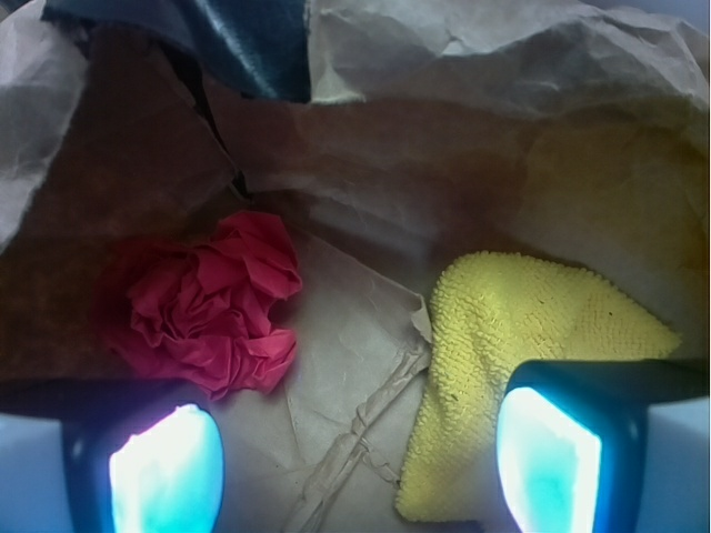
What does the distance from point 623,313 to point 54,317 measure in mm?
195

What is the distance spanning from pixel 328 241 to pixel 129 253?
0.237ft

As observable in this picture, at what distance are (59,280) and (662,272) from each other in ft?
0.646

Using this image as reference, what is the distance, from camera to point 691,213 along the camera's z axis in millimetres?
89

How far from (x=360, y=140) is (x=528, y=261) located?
0.070 metres

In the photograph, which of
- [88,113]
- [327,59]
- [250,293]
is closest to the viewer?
[327,59]

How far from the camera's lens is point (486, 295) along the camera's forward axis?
0.374 ft

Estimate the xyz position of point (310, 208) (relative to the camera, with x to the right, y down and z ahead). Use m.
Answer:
(-0.011, -0.026, 0.151)

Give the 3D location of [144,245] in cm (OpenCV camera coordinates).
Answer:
(-6.3, -0.8, 11.8)

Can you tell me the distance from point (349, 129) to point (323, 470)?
0.111 meters

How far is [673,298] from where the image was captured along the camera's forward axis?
113 mm

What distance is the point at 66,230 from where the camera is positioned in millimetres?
108

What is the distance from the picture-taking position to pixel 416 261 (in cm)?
14.4

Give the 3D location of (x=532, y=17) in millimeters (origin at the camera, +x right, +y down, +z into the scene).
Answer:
(32, -42, 56)

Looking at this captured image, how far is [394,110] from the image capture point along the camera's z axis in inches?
3.97

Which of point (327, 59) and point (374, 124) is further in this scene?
point (374, 124)

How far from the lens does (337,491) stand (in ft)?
0.391

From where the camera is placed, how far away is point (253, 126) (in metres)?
0.111

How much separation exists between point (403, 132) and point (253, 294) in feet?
0.224

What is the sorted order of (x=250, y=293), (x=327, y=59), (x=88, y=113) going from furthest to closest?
(x=250, y=293)
(x=88, y=113)
(x=327, y=59)

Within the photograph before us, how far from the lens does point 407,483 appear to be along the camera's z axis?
0.113 meters

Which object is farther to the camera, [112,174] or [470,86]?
[112,174]
